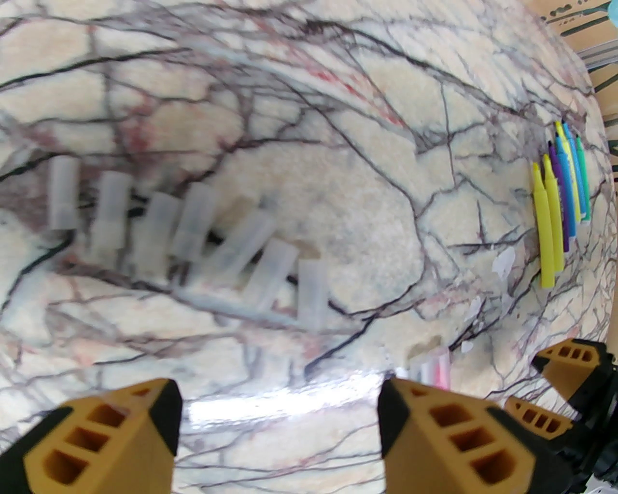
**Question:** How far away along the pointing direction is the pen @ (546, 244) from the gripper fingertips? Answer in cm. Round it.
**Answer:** 12 cm.

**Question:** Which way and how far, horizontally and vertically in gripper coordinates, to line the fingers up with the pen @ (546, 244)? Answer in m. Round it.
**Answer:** Right: 0.26 m; down: 0.02 m.

